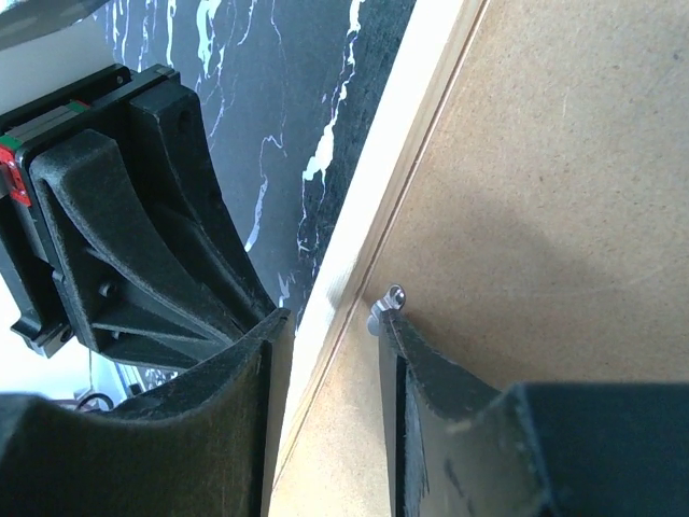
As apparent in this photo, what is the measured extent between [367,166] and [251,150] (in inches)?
4.22

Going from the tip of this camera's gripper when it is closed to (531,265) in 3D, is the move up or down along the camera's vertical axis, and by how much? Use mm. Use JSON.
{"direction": "up", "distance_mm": 17}

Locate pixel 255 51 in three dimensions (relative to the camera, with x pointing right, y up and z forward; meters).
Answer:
(-0.041, 0.096, 0.217)

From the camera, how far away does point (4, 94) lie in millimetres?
130

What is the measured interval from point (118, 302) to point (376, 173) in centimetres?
11.3

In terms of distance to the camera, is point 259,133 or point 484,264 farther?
point 259,133

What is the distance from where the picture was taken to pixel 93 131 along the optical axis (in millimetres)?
137

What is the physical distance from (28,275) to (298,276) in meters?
0.102

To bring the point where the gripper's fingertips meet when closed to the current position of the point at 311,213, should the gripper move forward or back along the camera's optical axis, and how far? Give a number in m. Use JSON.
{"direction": "forward", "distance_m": 0.050}

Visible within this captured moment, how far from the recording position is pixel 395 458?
0.363 ft

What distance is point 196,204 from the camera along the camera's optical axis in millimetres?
170

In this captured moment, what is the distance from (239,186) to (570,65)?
0.604 ft

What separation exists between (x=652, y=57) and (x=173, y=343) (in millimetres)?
179

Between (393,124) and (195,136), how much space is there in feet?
0.244

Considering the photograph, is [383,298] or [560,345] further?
[383,298]

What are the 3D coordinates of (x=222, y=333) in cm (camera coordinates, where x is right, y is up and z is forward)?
(-4.5, -2.8, 17.3)

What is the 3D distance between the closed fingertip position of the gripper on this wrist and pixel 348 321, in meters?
0.026

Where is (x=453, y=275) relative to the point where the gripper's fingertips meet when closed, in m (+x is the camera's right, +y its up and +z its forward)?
(0.034, 0.014, -0.018)

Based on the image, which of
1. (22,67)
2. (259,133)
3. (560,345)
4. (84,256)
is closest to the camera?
(560,345)

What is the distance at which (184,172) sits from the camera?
0.163m

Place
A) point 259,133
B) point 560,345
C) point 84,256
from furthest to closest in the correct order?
point 259,133 > point 84,256 > point 560,345

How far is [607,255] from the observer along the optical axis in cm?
9.7

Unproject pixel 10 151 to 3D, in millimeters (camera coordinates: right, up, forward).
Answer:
(-87, 28, 123)

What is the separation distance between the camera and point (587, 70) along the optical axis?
0.095 meters

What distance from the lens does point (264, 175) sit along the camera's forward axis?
226 mm

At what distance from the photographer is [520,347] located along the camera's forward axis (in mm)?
117

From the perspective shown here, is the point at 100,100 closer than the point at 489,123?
No
